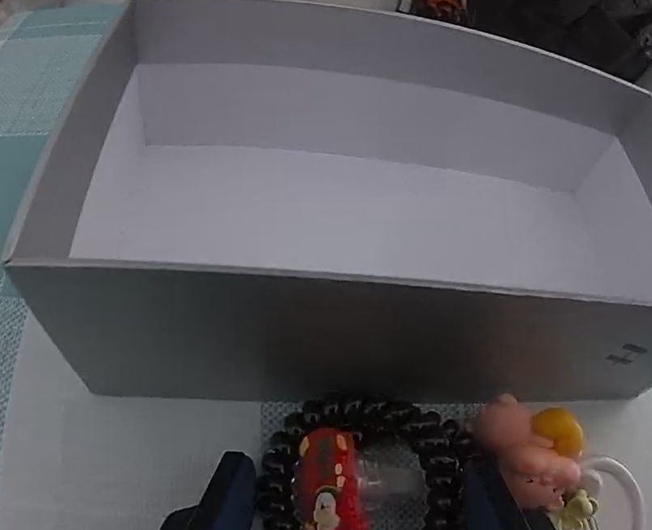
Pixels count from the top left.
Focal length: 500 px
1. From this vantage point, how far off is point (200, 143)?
approx. 17.5 centimeters
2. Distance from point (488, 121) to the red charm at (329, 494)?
approx. 14.1 centimeters
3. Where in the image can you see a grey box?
(357, 344)
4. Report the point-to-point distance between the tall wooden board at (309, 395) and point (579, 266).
I can't tell, because I don't see any tall wooden board.
